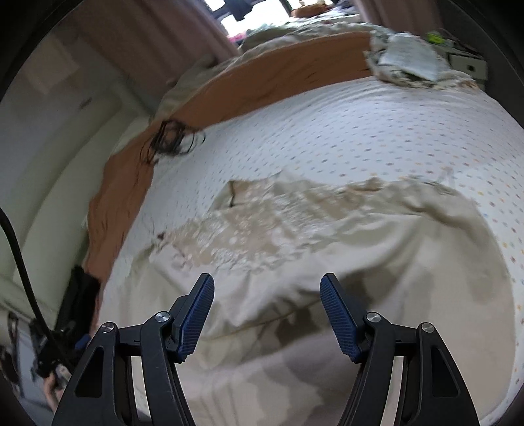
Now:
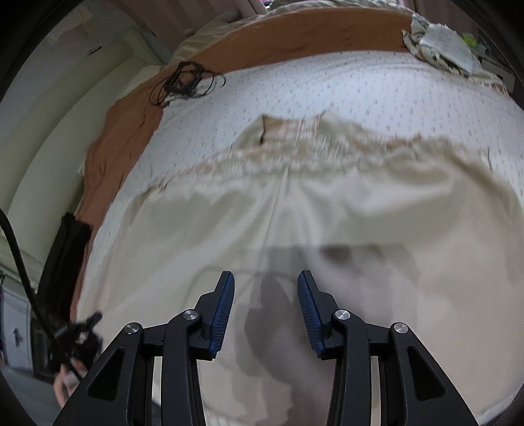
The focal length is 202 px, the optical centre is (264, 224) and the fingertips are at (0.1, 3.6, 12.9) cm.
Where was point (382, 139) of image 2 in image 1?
[335, 189]
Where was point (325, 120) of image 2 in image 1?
[280, 181]
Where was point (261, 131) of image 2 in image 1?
[230, 197]
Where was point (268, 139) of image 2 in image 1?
[237, 203]
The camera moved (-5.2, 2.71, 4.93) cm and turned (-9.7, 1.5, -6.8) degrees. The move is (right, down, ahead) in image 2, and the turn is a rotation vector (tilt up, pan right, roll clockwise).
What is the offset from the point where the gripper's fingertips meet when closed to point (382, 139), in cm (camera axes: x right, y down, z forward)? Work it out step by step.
Match in image 1: (335, 189)
Lens distortion: too large to triangulate
Estimated depth ≈ 21.4 cm
Right of the camera ≈ 15.4 cm
Down from the camera ≈ -11.1 cm
Offset = (right, down, depth) − fingertips = (15.4, -11.1, 21.4) − (0.1, 3.6, 12.9) = (15.3, -14.7, 8.5) cm
Between the fingers? no
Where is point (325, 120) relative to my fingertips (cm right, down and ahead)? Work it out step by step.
Match in image 1: (280, 181)
Lens distortion: too large to triangulate
Estimated depth ≈ 25.9 cm
Right of the camera ≈ 8.9 cm
Down from the camera ≈ -15.3 cm
Offset = (right, down, depth) − fingertips = (8.9, -15.3, 25.9) − (0.1, 3.6, 12.9) = (8.8, -18.9, 13.0) cm
Between the fingers? no
